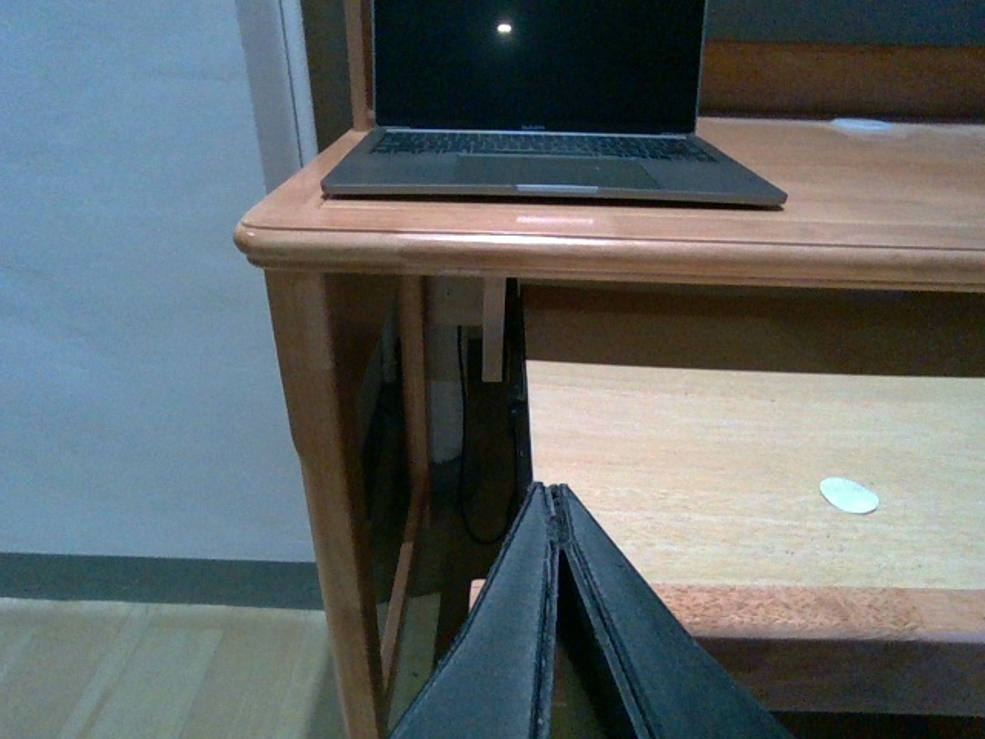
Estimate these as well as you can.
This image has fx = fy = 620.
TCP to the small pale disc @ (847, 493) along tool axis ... 14.2 centimeters
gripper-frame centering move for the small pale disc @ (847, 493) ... Right 15.7 centimeters, then down 11.9 centimeters
